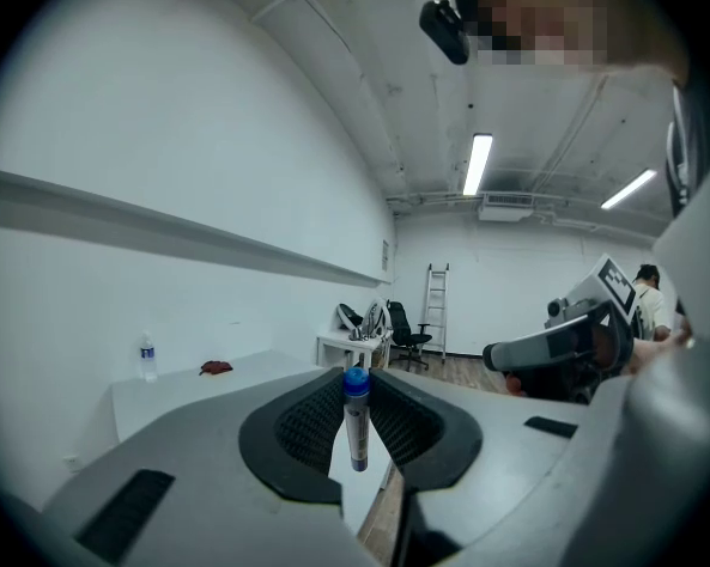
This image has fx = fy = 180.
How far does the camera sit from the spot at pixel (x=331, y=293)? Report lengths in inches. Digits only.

72.4

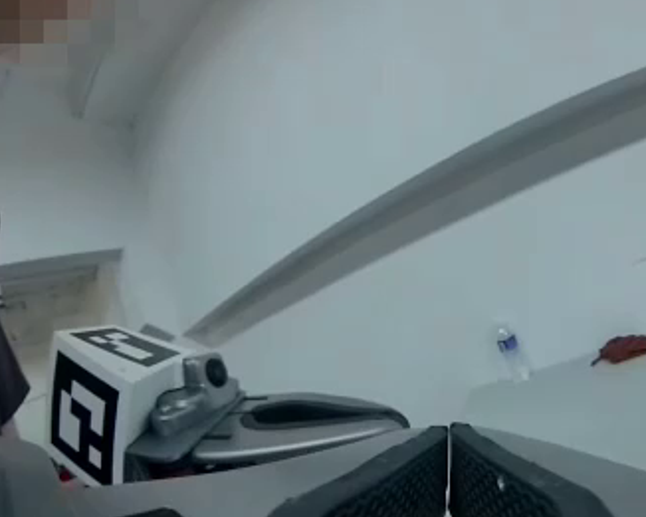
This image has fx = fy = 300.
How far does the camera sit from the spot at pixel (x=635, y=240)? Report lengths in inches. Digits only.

20.1

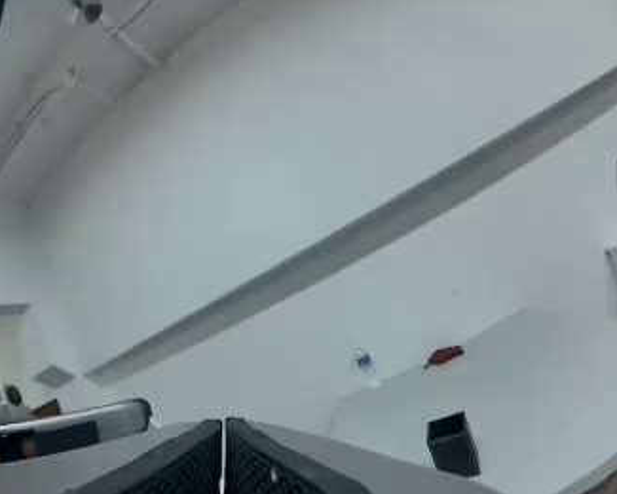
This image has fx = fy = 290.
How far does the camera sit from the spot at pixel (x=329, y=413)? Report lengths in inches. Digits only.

50.3

